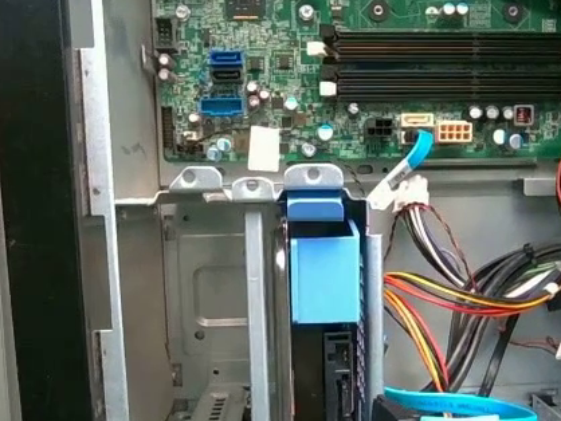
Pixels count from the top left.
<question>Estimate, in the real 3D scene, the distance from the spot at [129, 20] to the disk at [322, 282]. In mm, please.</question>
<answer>175 mm</answer>
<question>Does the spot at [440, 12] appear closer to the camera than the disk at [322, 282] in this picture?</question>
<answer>nope</answer>
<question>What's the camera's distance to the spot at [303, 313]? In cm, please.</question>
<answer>16.2 cm</answer>
